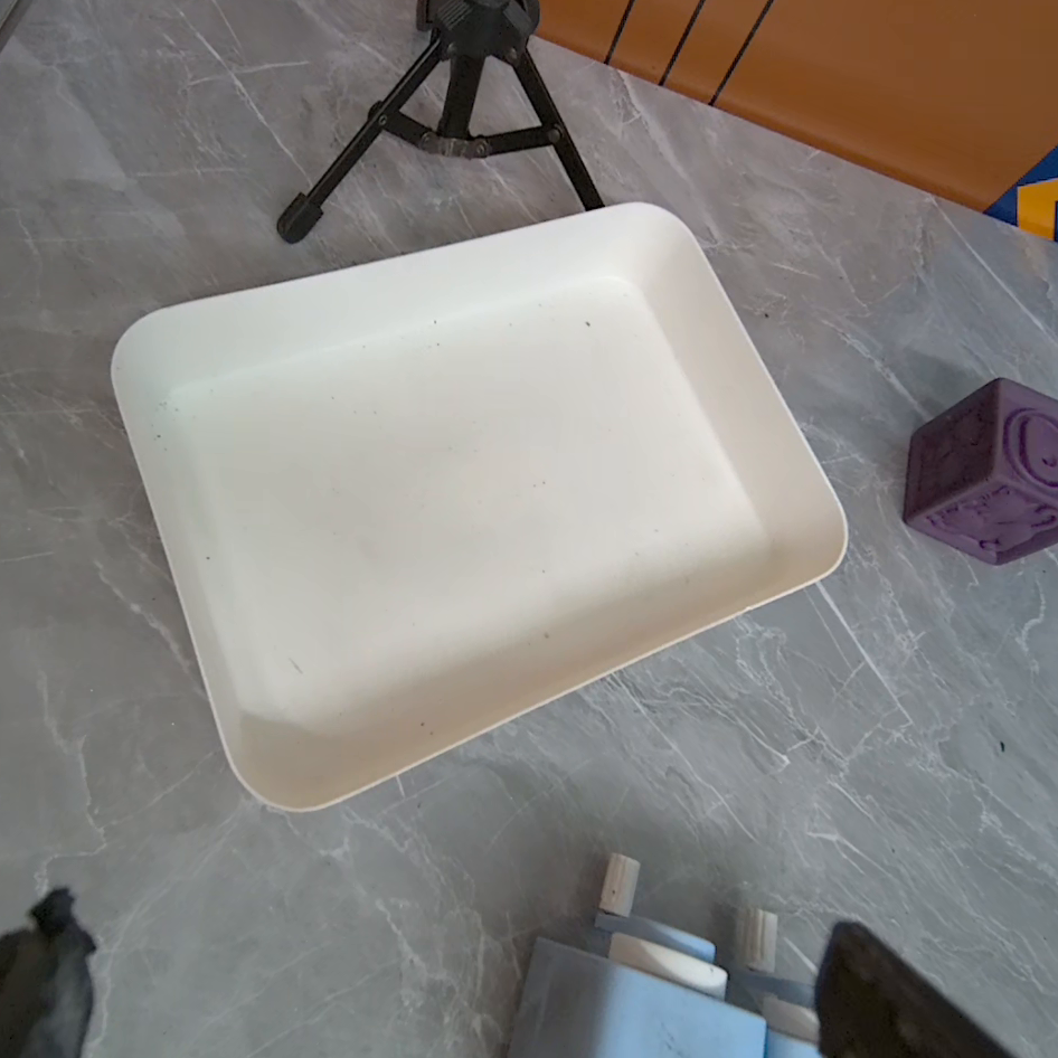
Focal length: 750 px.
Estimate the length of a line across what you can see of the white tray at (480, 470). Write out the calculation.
Physical size ≈ 19.2 cm
Opposite edges: (364, 266), (562, 693)
Size in the image = sqrt((562 - 364)^2 + (693 - 266)^2) = 471 px
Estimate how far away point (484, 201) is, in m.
0.399
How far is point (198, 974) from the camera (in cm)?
25.9
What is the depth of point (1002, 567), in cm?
39.1
